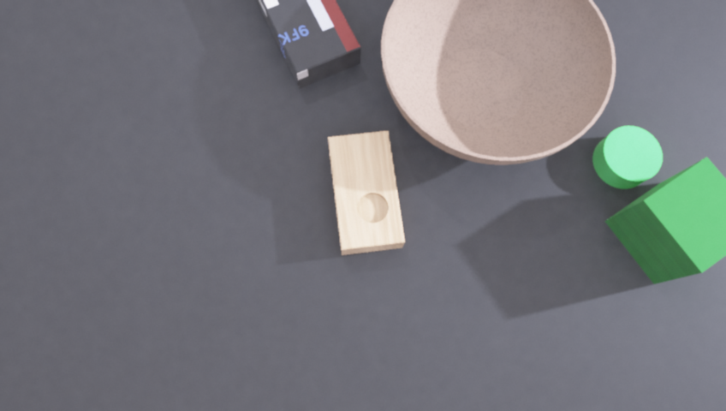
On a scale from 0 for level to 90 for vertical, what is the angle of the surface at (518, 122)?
31°.
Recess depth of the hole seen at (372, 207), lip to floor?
0.3 cm.
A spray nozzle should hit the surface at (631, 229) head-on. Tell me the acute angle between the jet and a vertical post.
90°.
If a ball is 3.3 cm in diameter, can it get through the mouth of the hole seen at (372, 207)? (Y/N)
N.
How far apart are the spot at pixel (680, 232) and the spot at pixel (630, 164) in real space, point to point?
5.6 cm.
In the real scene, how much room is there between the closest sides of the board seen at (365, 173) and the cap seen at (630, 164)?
12.5 cm.
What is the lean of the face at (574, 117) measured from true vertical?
36°.
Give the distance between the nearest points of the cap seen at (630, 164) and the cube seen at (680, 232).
0.6 cm.
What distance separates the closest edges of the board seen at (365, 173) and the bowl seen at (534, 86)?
1.5 cm.
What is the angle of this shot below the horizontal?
74°.
